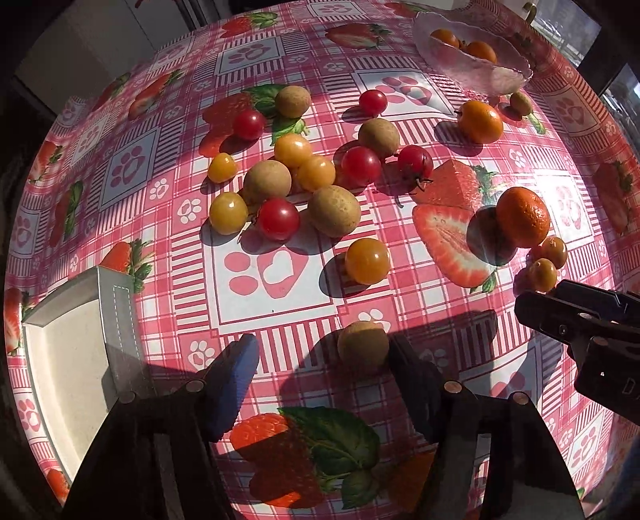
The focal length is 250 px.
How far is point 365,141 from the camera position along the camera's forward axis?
129mm

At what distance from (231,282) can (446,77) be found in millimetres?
262

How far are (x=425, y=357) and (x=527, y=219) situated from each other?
9.9 cm

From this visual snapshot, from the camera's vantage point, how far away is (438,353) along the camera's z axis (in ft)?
0.395

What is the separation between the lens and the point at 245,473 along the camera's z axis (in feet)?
0.366

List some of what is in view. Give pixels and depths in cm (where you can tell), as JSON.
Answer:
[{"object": "tan longan", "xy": [363, 347], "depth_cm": 10.6}, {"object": "yellow tomato", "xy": [367, 261], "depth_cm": 11.5}, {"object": "white tray", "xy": [72, 360]}]

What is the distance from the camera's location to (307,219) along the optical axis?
0.457ft

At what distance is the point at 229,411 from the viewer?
71mm

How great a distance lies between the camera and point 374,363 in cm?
10.5

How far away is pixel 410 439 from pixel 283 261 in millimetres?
127

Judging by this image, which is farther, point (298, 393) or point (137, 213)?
point (137, 213)

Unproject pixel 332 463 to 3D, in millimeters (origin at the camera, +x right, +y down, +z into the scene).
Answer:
(6, 109, 111)

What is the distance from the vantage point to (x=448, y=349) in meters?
0.120

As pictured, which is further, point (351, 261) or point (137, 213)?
point (137, 213)

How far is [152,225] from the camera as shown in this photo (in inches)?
5.76

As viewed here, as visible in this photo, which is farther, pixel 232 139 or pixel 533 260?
pixel 232 139

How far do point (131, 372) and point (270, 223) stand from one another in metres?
0.124

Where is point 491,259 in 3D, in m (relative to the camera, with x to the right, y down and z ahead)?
(0.105, -0.008, 0.127)
